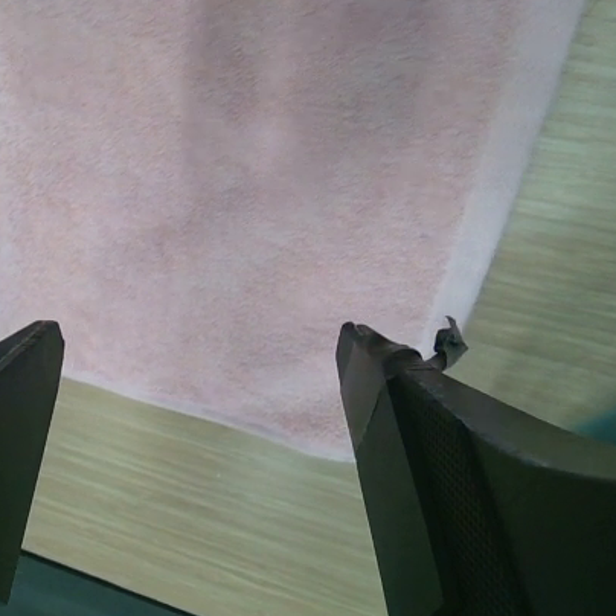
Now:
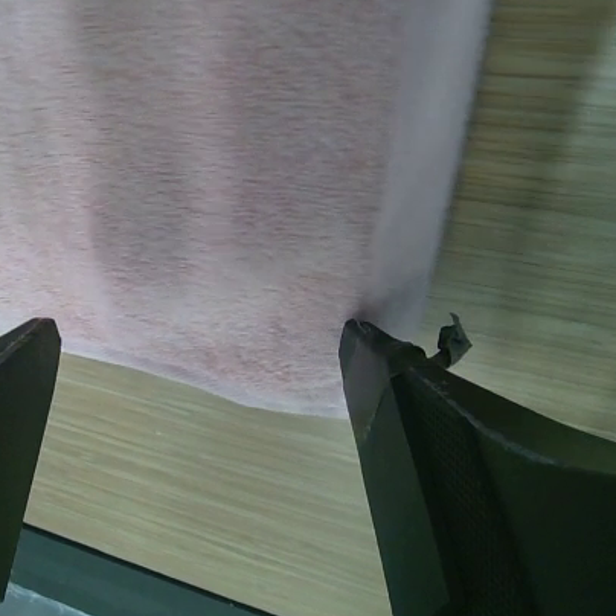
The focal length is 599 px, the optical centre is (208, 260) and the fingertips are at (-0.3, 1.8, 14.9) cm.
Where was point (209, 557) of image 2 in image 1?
[221, 585]
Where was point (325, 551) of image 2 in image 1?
[327, 575]
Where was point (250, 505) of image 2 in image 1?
[274, 536]
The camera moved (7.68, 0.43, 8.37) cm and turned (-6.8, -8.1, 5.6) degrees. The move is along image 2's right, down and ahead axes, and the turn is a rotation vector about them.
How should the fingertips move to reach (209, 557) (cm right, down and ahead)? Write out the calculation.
In image 1: (221, 585)
Lens distortion: small
Without the rotation = (221, 585) rotated by (6.8, 8.1, -5.6) degrees = (331, 496)
Disparity in x = 331 − 209 = 122 px
Pixels from centre = 331 − 208 = 123 px
Depth = (focal length × move right − pixels from centre × move ahead) ÷ disparity = (599 × 7.68 − 123 × 8.37) ÷ 122 = (4600.32 − 1029.51) ÷ 122 = 3570.81 ÷ 122 = 29.3 cm
Right of the camera ≈ 0.1 cm
Down from the camera ≈ 14.7 cm
From the fingertips = (right, down, depth) − fingertips = (0.1, 14.7, 29.3) − (-0.3, 1.8, 14.9) = (0.4, 12.9, 14.4) cm
Is that point where the fingertips would close? no
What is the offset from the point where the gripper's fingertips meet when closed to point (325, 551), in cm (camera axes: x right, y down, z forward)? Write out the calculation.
In image 1: (327, 575)
Lens distortion: small
Without the rotation = (327, 575) rotated by (6.8, 8.1, -5.6) degrees = (436, 483)
Disparity in x = 436 − 325 = 111 px
Pixels from centre = 436 − 208 = 228 px
Depth = (focal length × move right − pixels from centre × move ahead) ÷ disparity = (599 × 7.68 − 228 × 8.37) ÷ 111 = (4600.32 − 1908.36) ÷ 111 = 2691.96 ÷ 111 = 24.3 cm
Right of the camera ≈ 4.8 cm
Down from the camera ≈ 11.9 cm
From the fingertips = (right, down, depth) − fingertips = (4.8, 11.9, 24.3) − (-0.3, 1.8, 14.9) = (5.1, 10.1, 9.4) cm
Is that point where the fingertips would close? no
